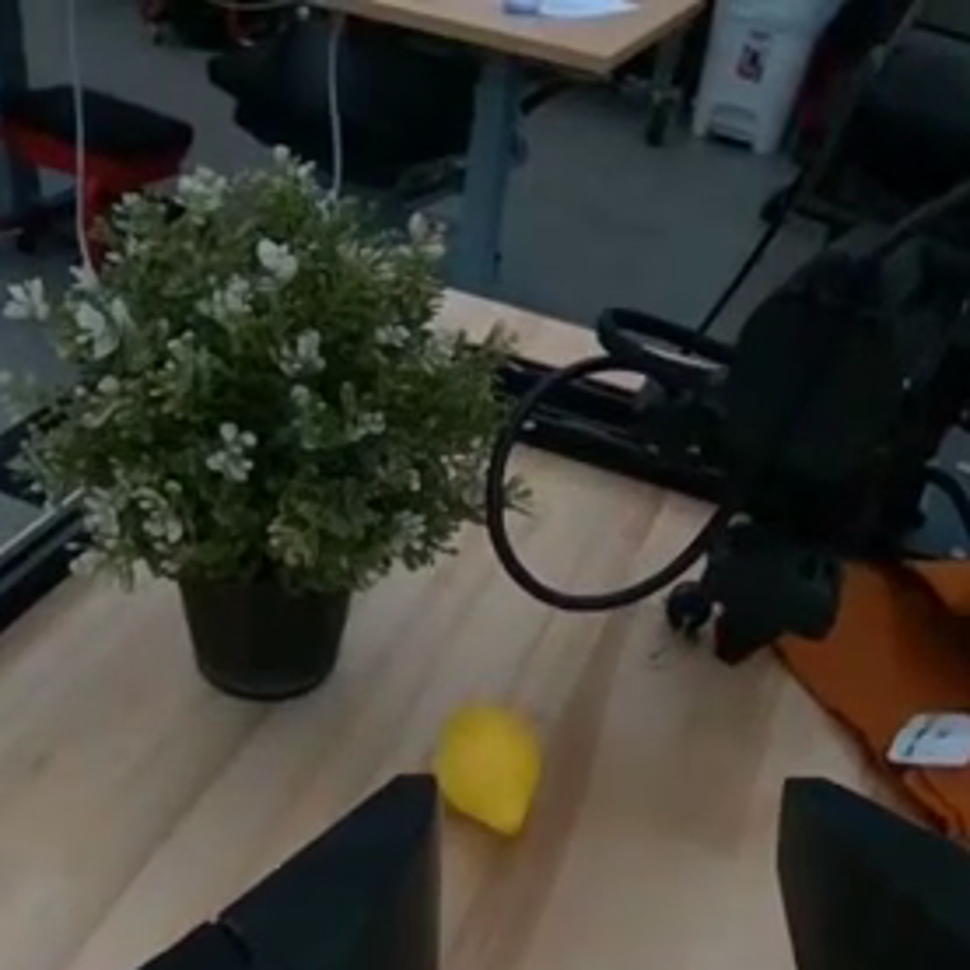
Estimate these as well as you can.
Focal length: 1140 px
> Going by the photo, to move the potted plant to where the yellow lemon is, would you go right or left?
right
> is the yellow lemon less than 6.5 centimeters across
yep
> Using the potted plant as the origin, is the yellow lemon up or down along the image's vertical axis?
down
